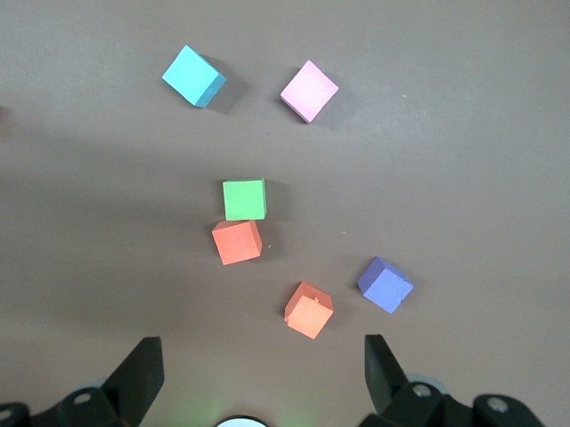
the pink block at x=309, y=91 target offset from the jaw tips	right: 46 mm; up: 196 mm; forward: 347 mm
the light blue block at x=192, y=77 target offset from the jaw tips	left: 120 mm; up: 216 mm; forward: 352 mm
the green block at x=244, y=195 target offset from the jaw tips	left: 50 mm; up: 47 mm; forward: 369 mm
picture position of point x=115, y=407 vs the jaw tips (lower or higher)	lower
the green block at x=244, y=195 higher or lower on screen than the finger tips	higher
